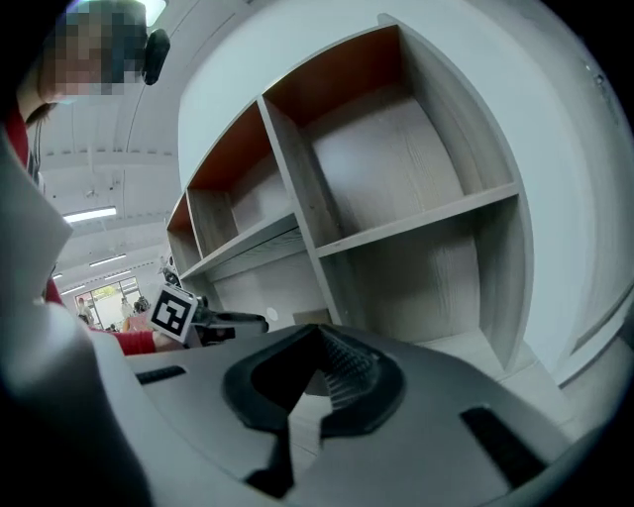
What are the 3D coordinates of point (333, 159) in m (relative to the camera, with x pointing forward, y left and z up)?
(0.272, -0.029, 0.185)

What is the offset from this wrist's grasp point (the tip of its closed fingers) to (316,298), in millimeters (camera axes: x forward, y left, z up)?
(257, -1, -63)

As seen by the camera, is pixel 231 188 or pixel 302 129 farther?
pixel 231 188

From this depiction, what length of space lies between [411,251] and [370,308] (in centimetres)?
14.7

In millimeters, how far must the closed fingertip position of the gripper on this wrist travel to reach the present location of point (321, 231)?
132

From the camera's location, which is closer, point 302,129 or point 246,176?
point 302,129

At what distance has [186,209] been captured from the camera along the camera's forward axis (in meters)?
0.393

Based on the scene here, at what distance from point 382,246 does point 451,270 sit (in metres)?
0.140

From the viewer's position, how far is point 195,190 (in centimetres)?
32.5

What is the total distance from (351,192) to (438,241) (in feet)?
0.605

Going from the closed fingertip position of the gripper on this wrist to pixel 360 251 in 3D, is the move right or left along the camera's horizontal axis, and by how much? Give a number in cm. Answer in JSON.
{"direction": "right", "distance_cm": 8.9}

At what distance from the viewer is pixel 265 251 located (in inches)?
14.89

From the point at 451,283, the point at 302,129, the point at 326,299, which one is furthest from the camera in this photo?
the point at 302,129

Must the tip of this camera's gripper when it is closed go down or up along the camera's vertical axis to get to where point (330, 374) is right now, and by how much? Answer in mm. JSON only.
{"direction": "down", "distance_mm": 30}

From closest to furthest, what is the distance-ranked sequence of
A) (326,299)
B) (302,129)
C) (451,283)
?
(326,299), (451,283), (302,129)

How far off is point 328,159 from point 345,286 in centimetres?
24.7

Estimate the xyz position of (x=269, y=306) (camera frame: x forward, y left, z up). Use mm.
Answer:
(446, 154, -172)

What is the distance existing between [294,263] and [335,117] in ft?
1.126

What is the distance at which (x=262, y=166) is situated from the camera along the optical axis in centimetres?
34.7

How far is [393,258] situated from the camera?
26.6cm

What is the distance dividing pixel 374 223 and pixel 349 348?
0.241m

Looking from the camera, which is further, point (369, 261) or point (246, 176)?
point (246, 176)

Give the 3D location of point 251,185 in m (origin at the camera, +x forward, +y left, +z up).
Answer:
(0.374, 0.187, 0.184)

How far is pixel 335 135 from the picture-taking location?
0.844 feet

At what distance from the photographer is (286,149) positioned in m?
0.189

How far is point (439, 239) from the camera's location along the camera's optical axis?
0.734ft

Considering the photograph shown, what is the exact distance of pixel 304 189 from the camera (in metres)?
0.202
